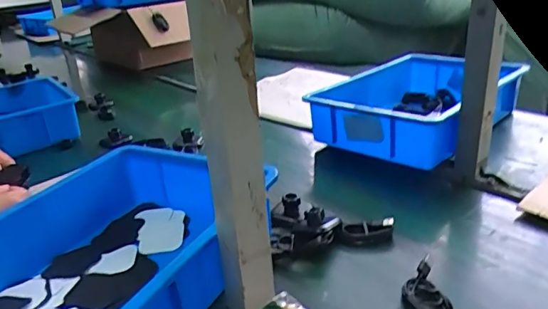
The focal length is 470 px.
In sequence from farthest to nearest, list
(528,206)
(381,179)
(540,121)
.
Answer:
1. (540,121)
2. (381,179)
3. (528,206)

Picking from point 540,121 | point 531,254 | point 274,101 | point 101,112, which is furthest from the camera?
point 101,112

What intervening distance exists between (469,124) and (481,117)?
20 millimetres

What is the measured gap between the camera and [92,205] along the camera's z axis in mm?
660

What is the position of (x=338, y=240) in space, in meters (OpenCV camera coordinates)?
(0.085, 0.113, 0.614)

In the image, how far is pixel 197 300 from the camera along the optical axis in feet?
1.547

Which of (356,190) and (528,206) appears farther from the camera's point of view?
(356,190)

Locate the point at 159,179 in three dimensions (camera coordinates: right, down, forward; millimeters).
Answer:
(-171, 36, 690)

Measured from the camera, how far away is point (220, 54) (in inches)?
14.56

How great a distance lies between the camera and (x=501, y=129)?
0.946 meters

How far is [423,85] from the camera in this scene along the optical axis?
3.535ft

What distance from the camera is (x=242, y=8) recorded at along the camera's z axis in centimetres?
35.9

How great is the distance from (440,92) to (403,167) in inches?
13.74

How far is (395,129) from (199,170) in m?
0.317

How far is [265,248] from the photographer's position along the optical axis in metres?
0.468

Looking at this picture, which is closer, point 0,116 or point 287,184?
point 287,184

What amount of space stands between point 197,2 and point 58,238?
43.7 cm

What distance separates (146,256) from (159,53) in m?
1.025

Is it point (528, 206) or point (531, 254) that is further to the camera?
point (528, 206)

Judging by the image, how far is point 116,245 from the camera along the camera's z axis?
62.0 cm

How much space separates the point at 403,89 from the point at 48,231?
2.550 ft

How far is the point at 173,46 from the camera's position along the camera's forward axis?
1.532 meters

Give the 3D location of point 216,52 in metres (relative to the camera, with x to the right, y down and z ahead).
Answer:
(-0.045, -0.081, 0.368)
